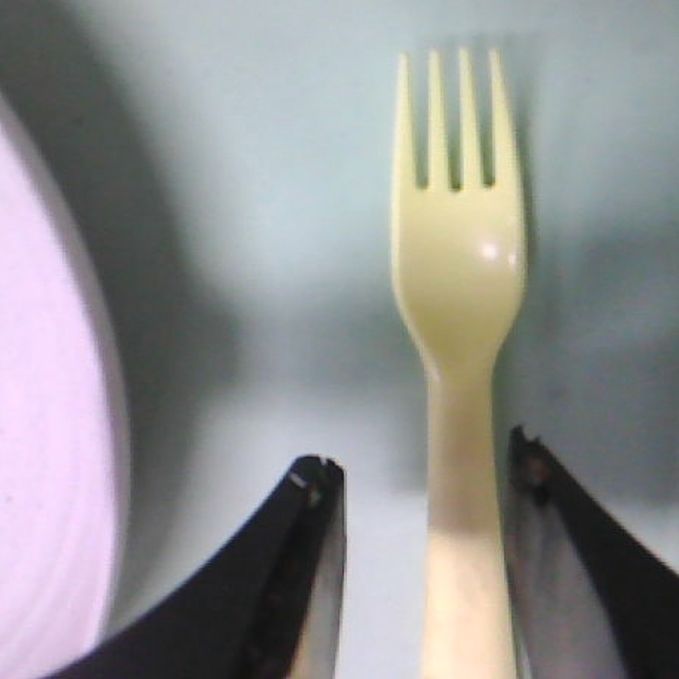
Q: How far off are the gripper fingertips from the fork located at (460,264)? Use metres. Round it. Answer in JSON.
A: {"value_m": 0.04}
